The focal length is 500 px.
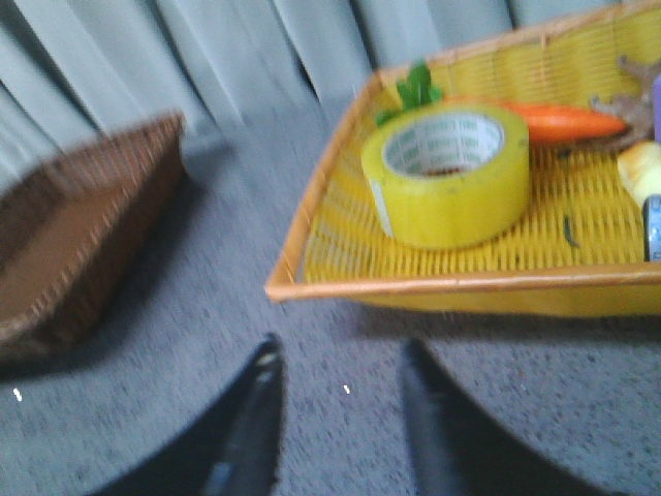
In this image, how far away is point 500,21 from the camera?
1.866ft

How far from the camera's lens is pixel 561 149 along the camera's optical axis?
1.240 ft

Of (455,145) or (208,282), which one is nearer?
(455,145)

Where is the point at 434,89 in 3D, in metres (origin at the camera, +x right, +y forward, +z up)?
(0.088, 0.449, 0.131)

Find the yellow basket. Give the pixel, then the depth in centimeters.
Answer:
[413,284], 24.1 centimeters

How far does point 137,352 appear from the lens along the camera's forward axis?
392mm

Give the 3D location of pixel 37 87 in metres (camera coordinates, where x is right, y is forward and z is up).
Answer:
(-0.419, 0.719, 0.211)

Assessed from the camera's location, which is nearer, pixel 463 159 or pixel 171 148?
pixel 463 159

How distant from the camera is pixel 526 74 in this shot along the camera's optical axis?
426 mm

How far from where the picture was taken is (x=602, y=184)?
337mm

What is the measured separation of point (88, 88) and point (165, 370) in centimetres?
51.5

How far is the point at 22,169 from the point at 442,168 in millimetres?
767

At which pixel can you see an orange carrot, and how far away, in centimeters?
(563,123), 35.5 centimeters

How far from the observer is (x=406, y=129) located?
377 millimetres

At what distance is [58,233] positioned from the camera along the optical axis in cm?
59.5

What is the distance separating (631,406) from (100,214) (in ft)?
1.82

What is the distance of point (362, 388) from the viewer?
0.29 m

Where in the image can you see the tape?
(446,176)

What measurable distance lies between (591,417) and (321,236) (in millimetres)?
179

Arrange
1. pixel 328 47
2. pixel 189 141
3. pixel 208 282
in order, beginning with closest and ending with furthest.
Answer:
pixel 208 282 < pixel 328 47 < pixel 189 141
